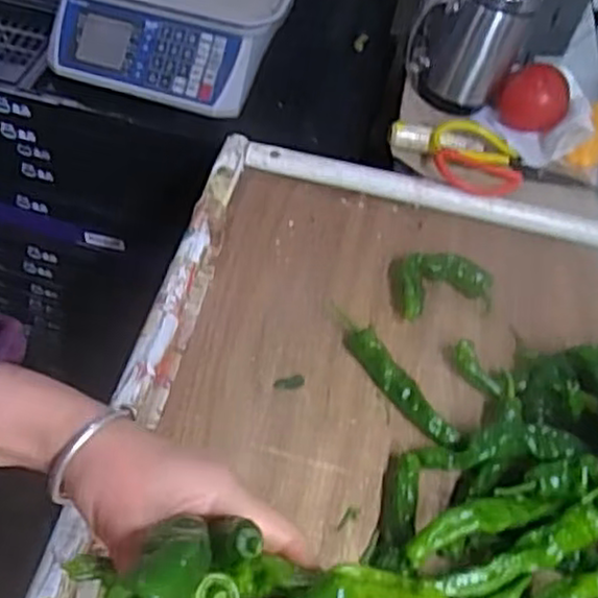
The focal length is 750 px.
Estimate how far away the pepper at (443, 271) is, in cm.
66.3
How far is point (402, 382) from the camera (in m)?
0.603
